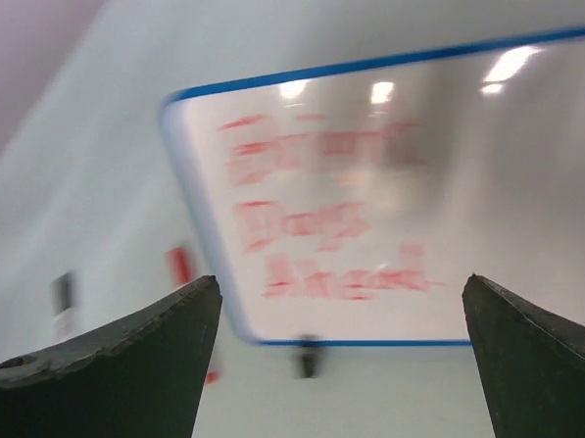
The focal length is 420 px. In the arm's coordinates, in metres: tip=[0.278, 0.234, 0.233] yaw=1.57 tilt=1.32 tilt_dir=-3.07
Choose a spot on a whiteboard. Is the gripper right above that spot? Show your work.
Whiteboard: at (388, 175)
Where the gripper would land: (415, 366)
Gap right in the image ≈ 0.005 m (measured in the arm's xy plane; from this camera angle, the point appears left of the landing spot)
Gap up in the image ≈ 0.097 m
Image right, in the arm's axes = (cos(yaw), sin(yaw)) = (cos(1.57), sin(1.57)) = (0.001, 1.000)
Image up, in the arm's axes = (-sin(yaw), cos(yaw)) = (-1.000, 0.001)
Move = gap right × image right + gap up × image up = 0.005 × (0.001, 1.000) + 0.097 × (-1.000, 0.001) = (-0.097, 0.005) m
Goal = tip + move = (0.278, 0.234) + (-0.097, 0.005) = (0.181, 0.239) m
Distance to move = √((-0.097)² + 0.005²) = 0.097 m
Lined up (within 0.02 m)? 0.097 ≥ 0.02, so no
